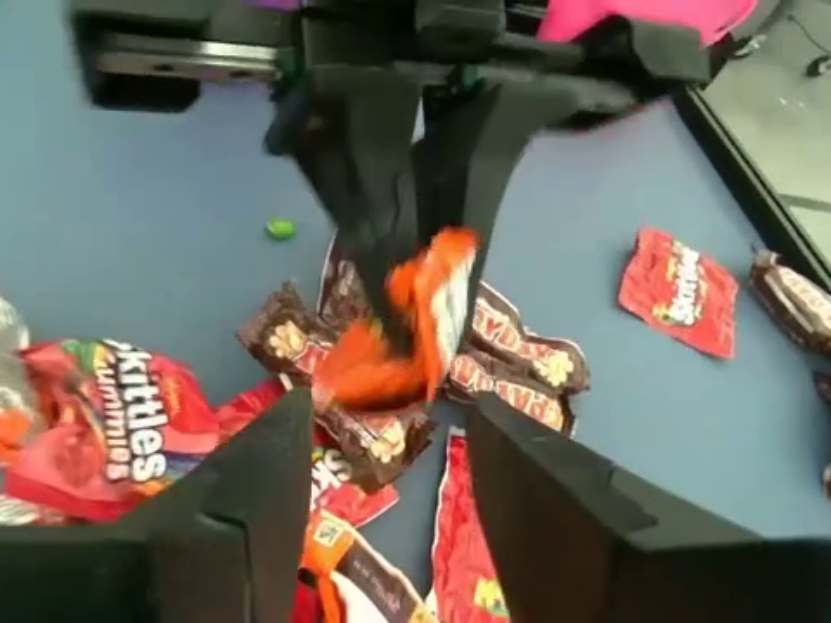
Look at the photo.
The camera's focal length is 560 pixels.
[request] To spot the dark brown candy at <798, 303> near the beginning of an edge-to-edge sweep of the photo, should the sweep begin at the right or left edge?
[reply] right
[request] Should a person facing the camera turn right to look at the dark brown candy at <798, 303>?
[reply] no
